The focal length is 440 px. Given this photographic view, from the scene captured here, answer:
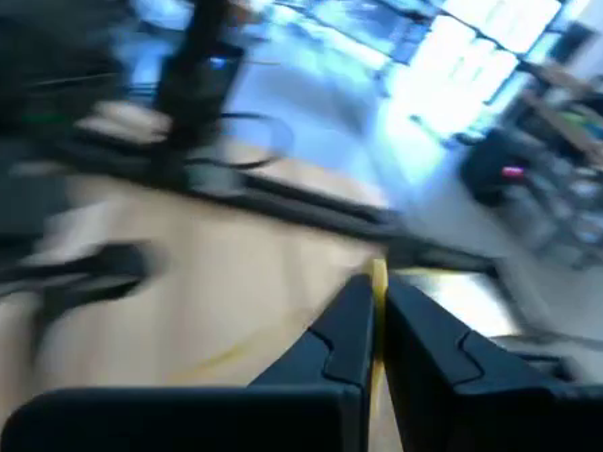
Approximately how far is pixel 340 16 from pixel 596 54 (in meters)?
2.269

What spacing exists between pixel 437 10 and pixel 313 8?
3.796 ft

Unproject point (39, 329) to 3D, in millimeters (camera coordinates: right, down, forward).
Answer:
(-155, 62, 276)

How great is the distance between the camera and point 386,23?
13.451ft

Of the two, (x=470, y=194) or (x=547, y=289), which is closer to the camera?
(x=547, y=289)

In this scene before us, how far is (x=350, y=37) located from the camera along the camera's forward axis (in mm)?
4206

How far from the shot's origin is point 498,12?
383.3 centimetres

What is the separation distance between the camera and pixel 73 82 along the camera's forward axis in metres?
0.289

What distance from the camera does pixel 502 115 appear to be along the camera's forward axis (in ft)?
11.379

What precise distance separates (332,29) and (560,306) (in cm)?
314.1

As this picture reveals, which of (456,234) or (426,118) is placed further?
(426,118)

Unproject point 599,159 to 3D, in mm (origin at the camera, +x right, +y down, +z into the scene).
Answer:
(2107, -468, 2916)

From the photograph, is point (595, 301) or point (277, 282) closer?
point (277, 282)

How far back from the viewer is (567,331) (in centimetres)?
254.0

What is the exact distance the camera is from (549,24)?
3.647m

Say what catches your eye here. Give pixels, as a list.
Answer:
- yellow rubber band [378,270]

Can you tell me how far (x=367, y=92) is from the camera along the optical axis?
4.017 meters

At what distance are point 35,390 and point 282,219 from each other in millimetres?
360
